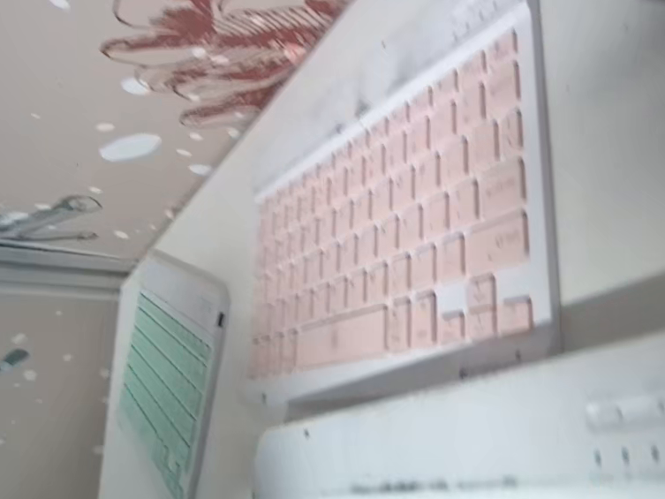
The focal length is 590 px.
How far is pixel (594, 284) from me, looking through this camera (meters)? 0.160 m
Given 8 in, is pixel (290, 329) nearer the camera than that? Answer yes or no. No
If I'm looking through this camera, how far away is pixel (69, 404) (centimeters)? 78.1 cm
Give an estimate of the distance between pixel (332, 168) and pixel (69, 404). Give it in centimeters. 57.8 cm
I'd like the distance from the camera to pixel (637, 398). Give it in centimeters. 12.5 cm
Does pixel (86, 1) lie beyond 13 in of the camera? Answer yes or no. Yes
